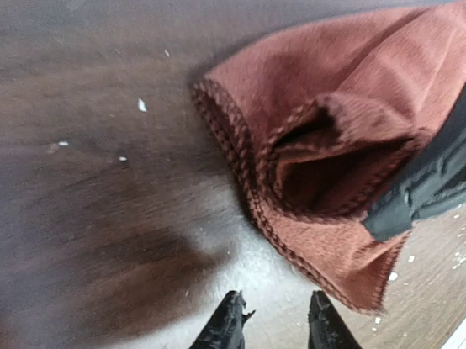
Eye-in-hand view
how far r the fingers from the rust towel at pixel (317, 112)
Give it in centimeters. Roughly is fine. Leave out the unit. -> 7
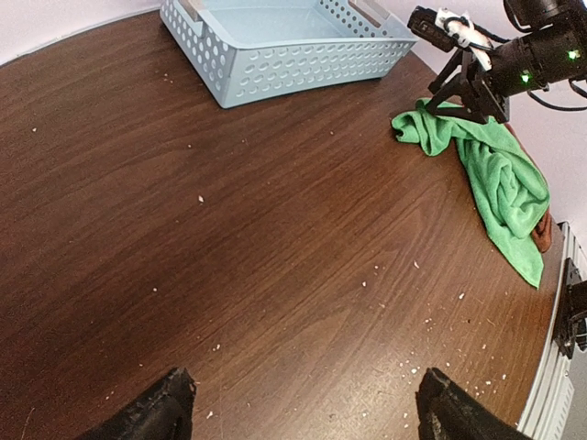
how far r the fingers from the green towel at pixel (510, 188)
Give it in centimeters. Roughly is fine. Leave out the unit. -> 39
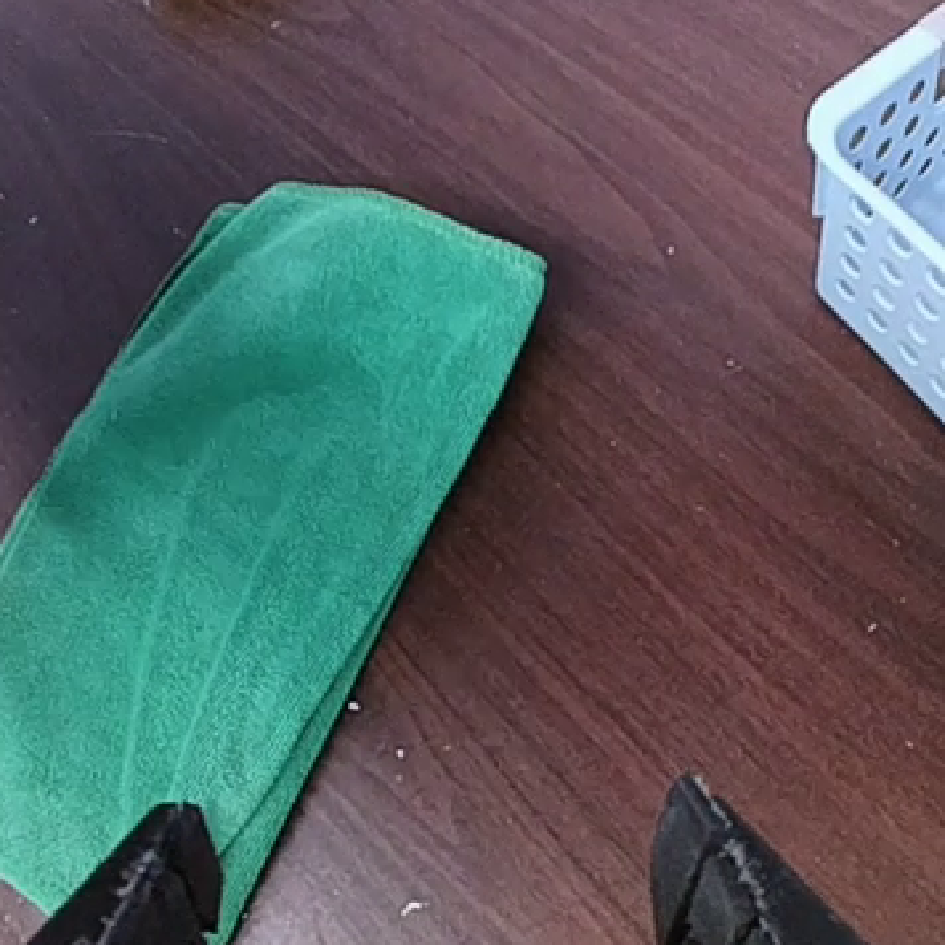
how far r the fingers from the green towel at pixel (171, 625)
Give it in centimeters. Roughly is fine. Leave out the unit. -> 21
